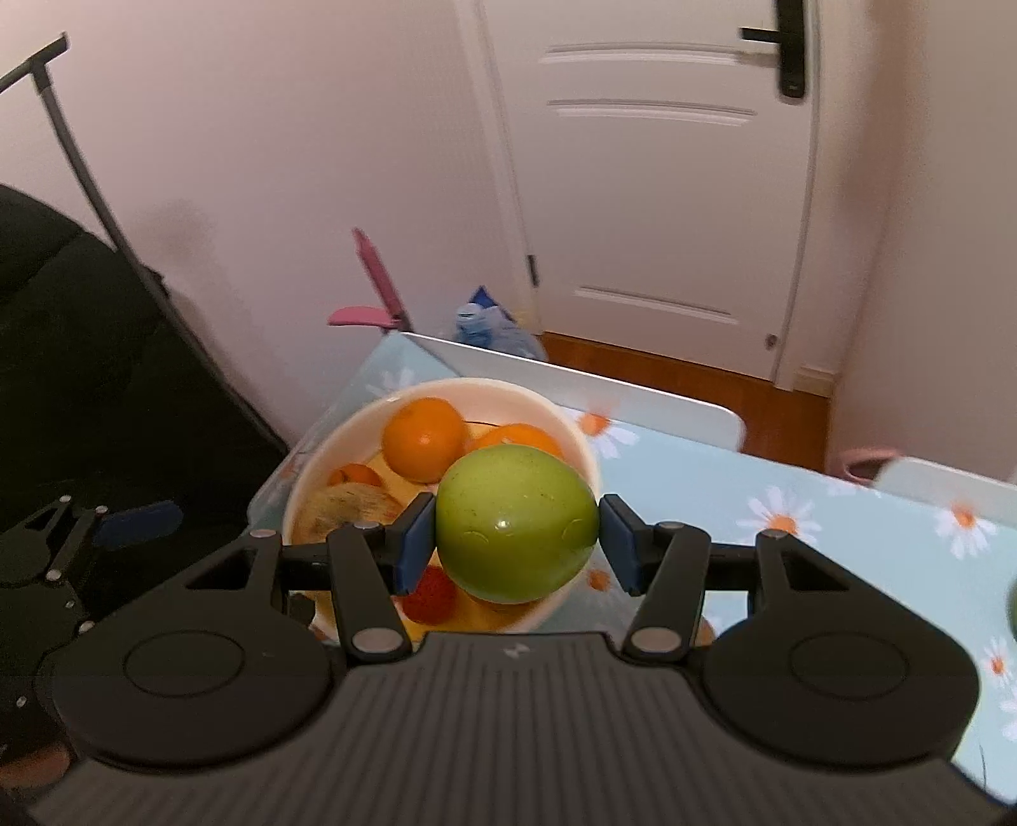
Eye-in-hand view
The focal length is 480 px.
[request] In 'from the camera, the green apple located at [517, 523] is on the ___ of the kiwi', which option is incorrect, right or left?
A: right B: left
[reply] B
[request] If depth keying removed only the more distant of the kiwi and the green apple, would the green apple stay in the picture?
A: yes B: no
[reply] A
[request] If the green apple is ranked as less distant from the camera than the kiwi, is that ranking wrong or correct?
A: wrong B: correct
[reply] B
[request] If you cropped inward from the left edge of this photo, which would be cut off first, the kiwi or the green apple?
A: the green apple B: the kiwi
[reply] B
